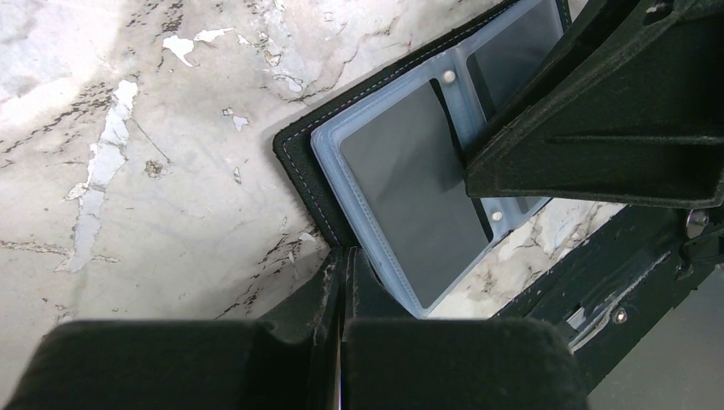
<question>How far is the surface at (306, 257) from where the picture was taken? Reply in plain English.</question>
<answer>Looks like 14.6 centimetres.</answer>
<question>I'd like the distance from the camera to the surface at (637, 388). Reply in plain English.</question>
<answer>30.6 centimetres, roughly.</answer>
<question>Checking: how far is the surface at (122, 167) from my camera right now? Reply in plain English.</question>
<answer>Estimated at 11.2 centimetres.</answer>
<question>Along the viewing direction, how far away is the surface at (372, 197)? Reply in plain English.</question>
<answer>Roughly 14.3 centimetres.</answer>
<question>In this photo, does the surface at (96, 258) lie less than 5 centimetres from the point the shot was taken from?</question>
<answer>no</answer>
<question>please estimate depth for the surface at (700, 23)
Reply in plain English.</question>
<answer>Estimated at 9.9 centimetres.</answer>
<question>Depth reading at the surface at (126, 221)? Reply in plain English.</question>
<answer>I'd estimate 11.5 centimetres.</answer>
